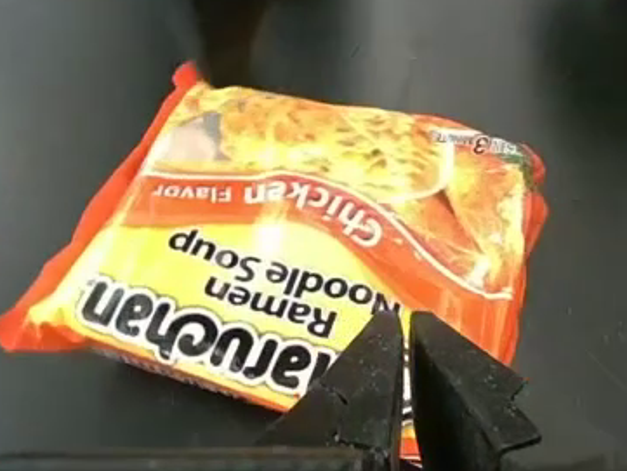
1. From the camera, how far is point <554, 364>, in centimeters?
It's about 16.9 cm away.
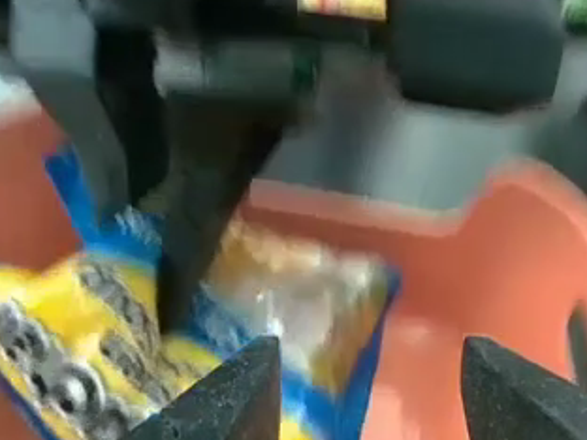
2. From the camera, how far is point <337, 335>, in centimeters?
It's about 19.2 cm away.
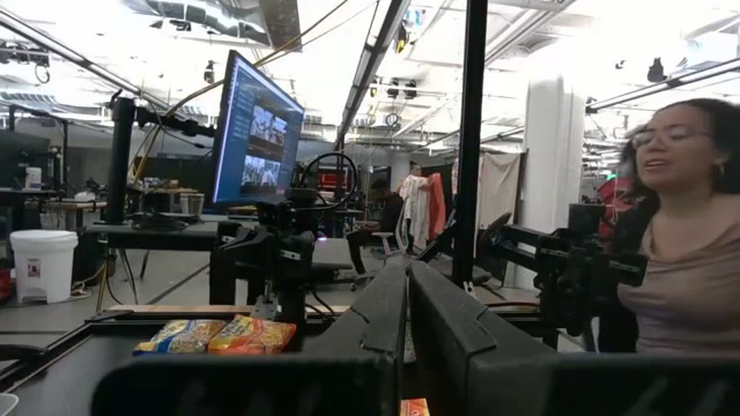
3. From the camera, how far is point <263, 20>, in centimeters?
It's about 365.3 cm away.
